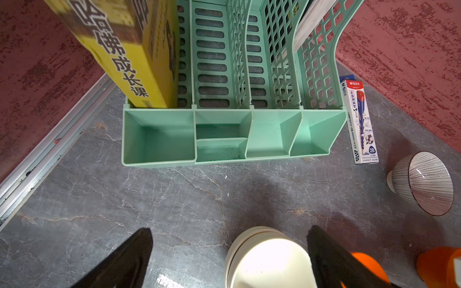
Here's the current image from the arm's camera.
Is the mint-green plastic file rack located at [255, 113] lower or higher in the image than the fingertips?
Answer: The mint-green plastic file rack located at [255, 113] is higher in the image.
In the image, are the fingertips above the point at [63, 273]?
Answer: Yes.
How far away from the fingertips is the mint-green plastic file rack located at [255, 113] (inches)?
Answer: The mint-green plastic file rack located at [255, 113] is located 6.9 inches from the end effector's fingertips.
